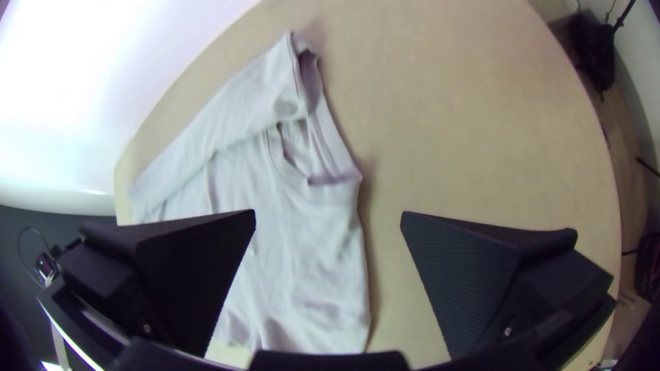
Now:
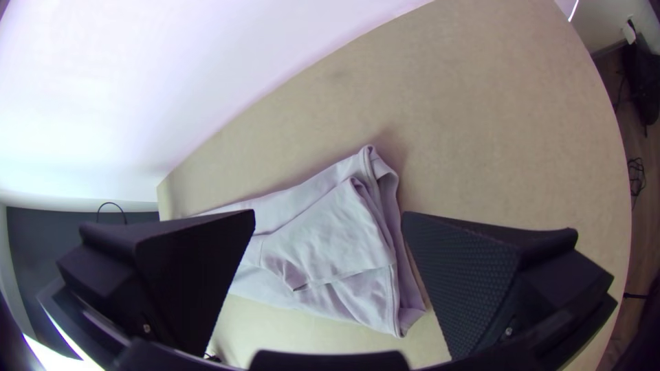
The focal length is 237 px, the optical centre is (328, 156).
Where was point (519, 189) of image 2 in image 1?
[427, 38]
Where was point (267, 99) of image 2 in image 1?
[217, 41]
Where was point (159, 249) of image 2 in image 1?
on the gripper
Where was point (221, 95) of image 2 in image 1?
[180, 41]
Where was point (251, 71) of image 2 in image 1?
[207, 16]
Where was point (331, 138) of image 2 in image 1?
[265, 47]
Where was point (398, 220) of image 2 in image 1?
[320, 86]
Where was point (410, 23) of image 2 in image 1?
out of view
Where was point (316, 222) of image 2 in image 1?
[247, 106]
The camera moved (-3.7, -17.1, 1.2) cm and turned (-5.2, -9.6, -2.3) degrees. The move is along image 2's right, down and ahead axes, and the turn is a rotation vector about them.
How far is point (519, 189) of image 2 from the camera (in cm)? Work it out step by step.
Same point in image 1: (427, 38)
Lens distortion: too large to triangulate
Depth ~ 16.9 cm
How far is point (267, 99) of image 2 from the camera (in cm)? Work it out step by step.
Same point in image 1: (217, 41)
Lens distortion: too large to triangulate
Depth ~ 37.6 cm
